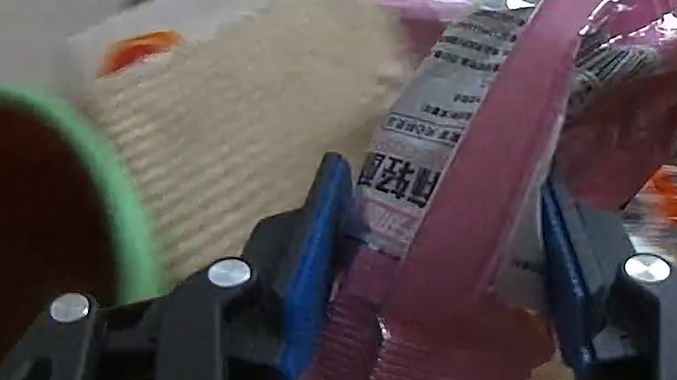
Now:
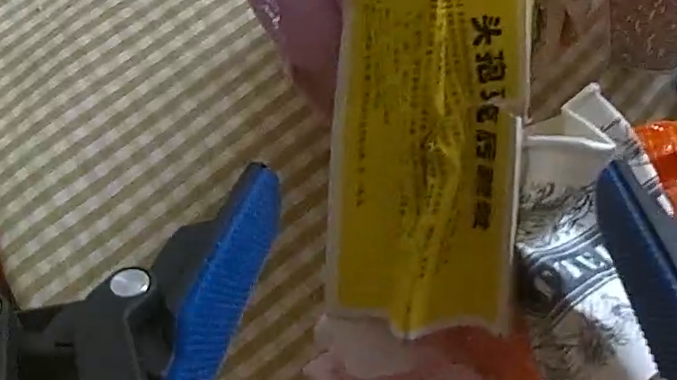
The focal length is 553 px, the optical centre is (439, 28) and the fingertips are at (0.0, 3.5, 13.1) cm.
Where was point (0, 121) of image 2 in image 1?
[159, 167]
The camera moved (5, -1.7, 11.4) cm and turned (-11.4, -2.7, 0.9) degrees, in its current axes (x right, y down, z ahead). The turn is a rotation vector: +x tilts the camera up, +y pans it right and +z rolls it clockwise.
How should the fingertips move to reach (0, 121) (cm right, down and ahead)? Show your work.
Match in image 1: (159, 167)
Lens distortion: too large to triangulate
Depth ≈ 19.1 cm
Right of the camera ≈ -20.1 cm
Down from the camera ≈ 4.3 cm
From the fingertips = (right, down, depth) - fingertips = (-20.1, 4.3, 19.1) - (0.0, 3.5, 13.1) = (-20.1, 0.8, 6.0) cm
Would closing now pinch that exact spot? no
